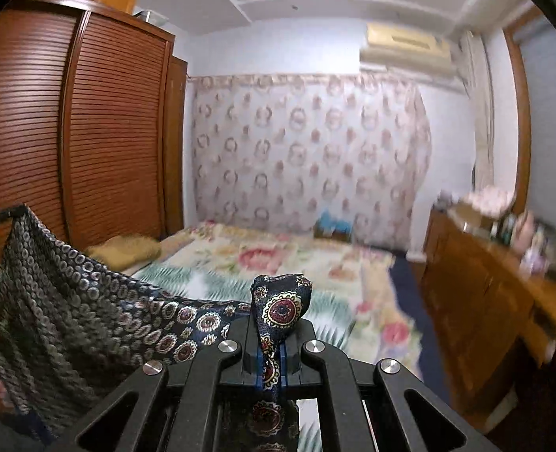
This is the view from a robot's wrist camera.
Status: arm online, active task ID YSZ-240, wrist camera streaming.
> I want the depth gap: how far behind point x=153, y=93 is point x=272, y=117? Tell me briefly.
Close to 0.92 meters.
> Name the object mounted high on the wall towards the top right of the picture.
An air conditioner
> Report the point-to-point distance between point x=400, y=298 and the louvred wardrobe at x=74, y=125. Tell me briefly.
1.64 meters or so.
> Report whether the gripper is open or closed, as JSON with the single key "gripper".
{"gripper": "closed"}
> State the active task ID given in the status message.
The active task ID is YSZ-240.
> Which of these two is further from the camera: point x=342, y=50, the louvred wardrobe at x=74, y=125? Tell me briefly.
Point x=342, y=50.
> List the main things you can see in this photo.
Patterned garment, bed, louvred wardrobe, curtains, gripper
